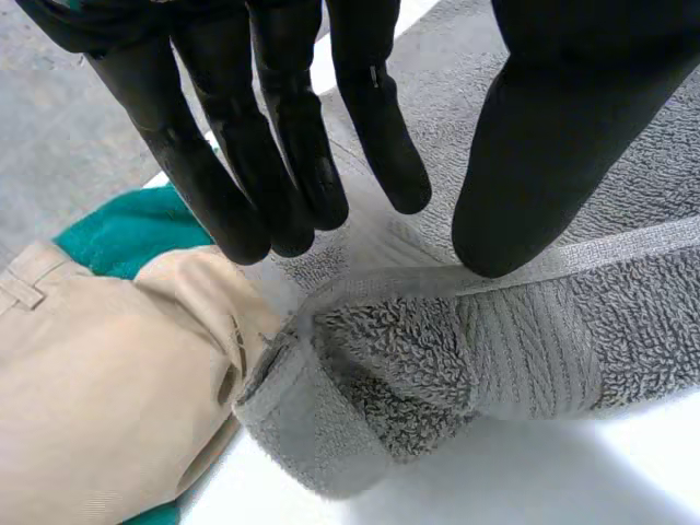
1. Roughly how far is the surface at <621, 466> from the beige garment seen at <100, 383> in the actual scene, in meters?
0.208
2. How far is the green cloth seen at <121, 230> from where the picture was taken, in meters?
0.368
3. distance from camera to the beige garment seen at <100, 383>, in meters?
0.193
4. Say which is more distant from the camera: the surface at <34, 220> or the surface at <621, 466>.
surface at <34, 220>
